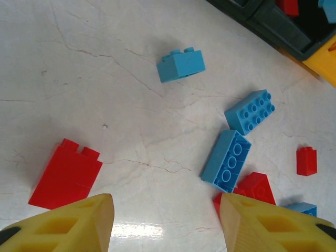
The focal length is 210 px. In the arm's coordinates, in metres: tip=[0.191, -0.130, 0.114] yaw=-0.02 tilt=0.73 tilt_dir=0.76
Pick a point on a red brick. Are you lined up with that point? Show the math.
Red brick: at (65, 174)
Where the gripper would land if lowered vertically: (104, 172)
Gap right in the image ~ -0.033 m
Gap up in the image ~ 0.006 m
Image right, in the arm's axes = (cos(yaw), sin(yaw)) = (cos(-0.02), sin(-0.02)) = (1.000, -0.020)
Image up, in the arm's axes = (-sin(yaw), cos(yaw)) = (0.020, 1.000)
Move = gap right * image right + gap up * image up = -0.033 * (1.000, -0.020) + 0.006 * (0.020, 1.000) = (-0.033, 0.007) m
Target = tip + move = (0.191, -0.130) + (-0.033, 0.007) = (0.158, -0.123) m
Distance to move = sqrt((-0.033)**2 + 0.007**2) = 0.034 m
Lined up (within 0.02 m)? 0.034 >= 0.02, so no
